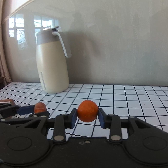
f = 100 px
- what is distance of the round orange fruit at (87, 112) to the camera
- 12.9 centimetres
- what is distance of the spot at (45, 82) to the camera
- 38.6 centimetres
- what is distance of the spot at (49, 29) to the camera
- 32.0 centimetres
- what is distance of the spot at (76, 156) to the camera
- 4.1 centimetres
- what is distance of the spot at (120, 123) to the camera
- 7.7 centimetres
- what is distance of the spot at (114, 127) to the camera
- 7.1 centimetres
